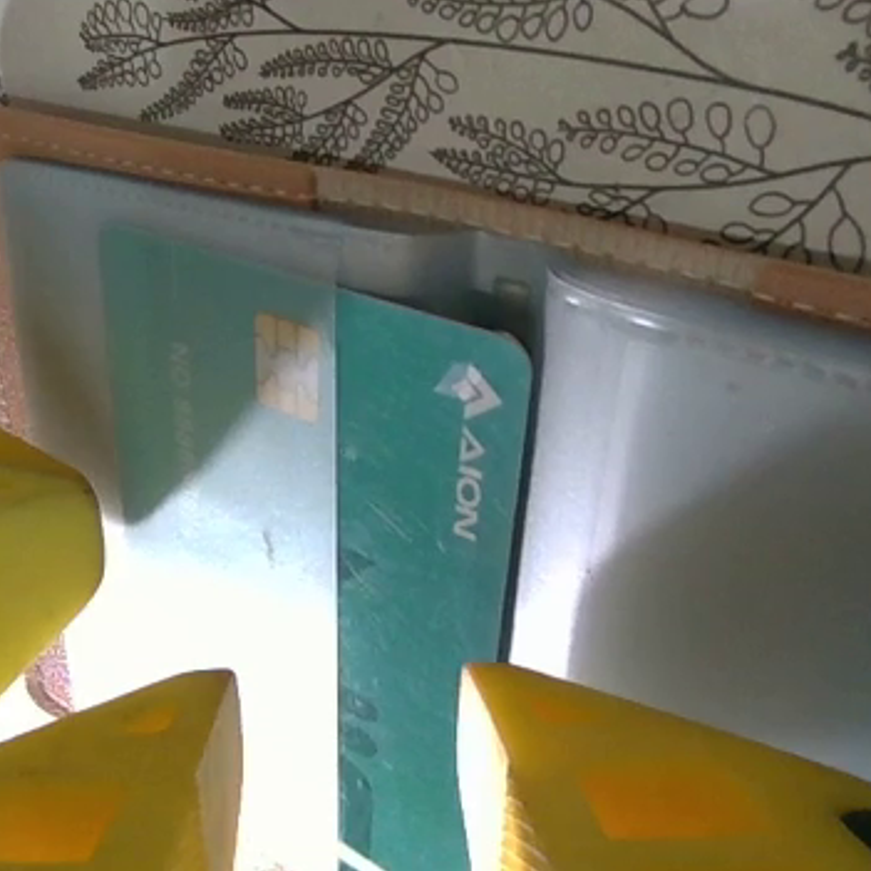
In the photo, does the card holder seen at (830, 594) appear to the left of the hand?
no
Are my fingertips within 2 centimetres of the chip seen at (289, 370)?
no
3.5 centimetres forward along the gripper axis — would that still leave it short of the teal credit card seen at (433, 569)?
no
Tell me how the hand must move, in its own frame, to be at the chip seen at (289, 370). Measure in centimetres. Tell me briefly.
Go 0.6 centimetres left, 2.5 centimetres up and 2.4 centimetres forward.
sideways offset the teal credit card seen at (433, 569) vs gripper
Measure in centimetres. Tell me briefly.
From here, 0.9 centimetres right.
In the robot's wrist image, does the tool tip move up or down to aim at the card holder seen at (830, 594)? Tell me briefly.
Up, in the image.
